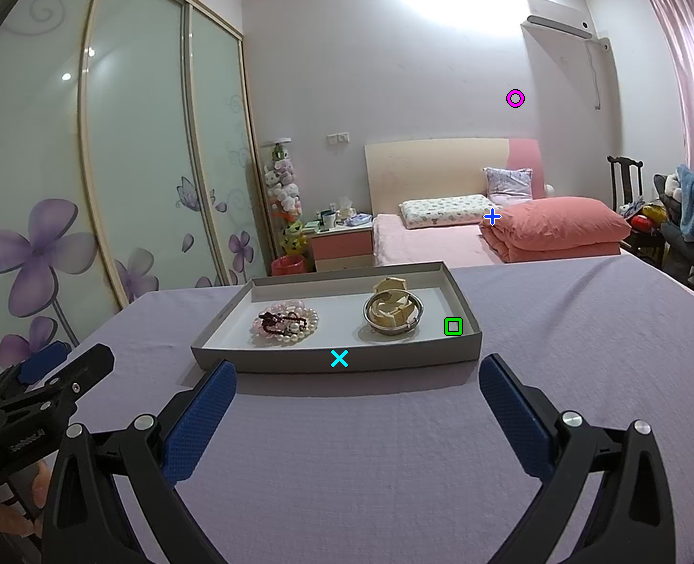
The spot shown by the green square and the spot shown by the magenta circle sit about 2.45 m from each other.
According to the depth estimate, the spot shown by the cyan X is 0.28 m from the camera.
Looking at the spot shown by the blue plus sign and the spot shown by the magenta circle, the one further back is the spot shown by the magenta circle.
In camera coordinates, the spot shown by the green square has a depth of 0.33 m.
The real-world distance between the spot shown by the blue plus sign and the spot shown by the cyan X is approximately 1.34 m.
